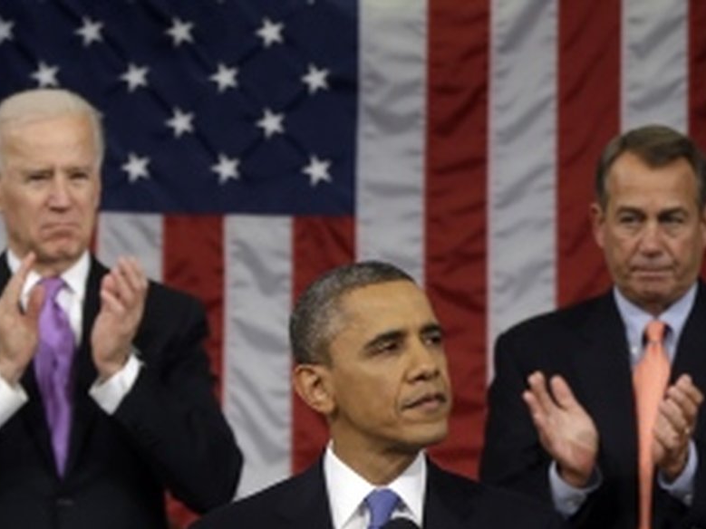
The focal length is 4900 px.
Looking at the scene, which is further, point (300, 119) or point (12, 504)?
point (300, 119)

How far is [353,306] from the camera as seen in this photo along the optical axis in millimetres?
8680

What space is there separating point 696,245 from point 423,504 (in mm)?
2162

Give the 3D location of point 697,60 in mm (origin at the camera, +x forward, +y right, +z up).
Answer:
(14156, 994, 590)

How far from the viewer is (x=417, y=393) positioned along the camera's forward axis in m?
8.45

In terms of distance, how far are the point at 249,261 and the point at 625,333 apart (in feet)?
12.0

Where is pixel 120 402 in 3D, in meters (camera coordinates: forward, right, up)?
(10.05, -0.48, -0.28)

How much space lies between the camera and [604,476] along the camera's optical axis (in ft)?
33.3

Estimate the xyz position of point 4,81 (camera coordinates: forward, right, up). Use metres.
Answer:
(13.82, -0.98, 0.51)

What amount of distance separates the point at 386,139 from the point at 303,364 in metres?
5.30

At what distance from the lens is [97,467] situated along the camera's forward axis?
10383 mm

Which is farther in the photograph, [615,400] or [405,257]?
[405,257]

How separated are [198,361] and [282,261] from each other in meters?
3.41

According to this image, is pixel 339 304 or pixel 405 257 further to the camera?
pixel 405 257

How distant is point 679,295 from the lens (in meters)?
10.6

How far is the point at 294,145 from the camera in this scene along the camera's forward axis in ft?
46.0

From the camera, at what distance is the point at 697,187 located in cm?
1059

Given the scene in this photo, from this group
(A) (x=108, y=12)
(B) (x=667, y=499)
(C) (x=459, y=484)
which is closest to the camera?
(C) (x=459, y=484)

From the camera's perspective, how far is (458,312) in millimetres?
14156

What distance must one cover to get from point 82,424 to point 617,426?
113 centimetres

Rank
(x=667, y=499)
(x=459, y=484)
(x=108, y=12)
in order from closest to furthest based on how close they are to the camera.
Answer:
(x=459, y=484), (x=667, y=499), (x=108, y=12)

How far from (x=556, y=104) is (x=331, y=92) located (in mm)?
659

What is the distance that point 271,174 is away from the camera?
14.0 metres
